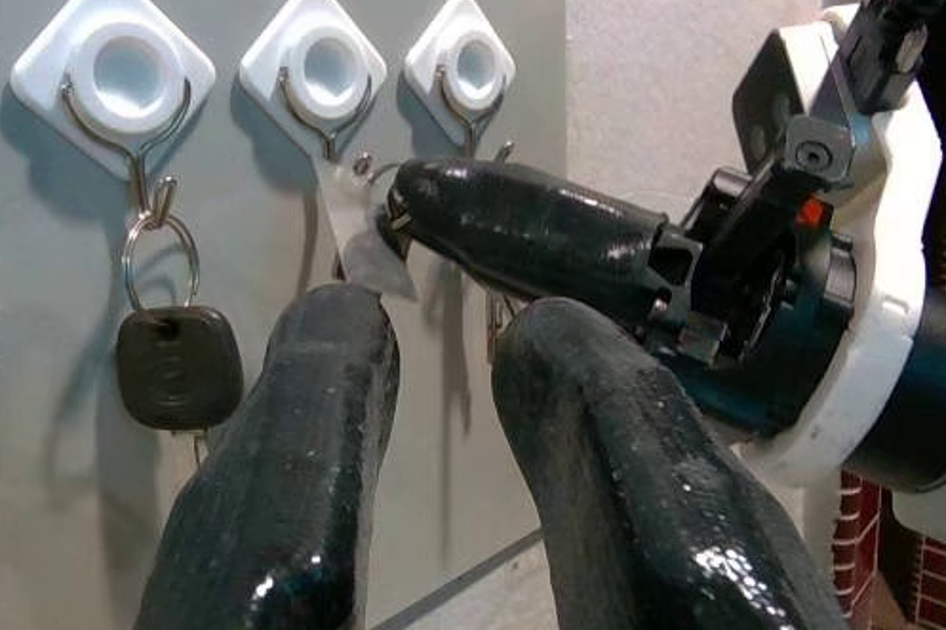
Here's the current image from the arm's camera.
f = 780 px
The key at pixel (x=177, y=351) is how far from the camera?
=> 197 millimetres
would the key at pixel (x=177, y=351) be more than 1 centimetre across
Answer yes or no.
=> yes
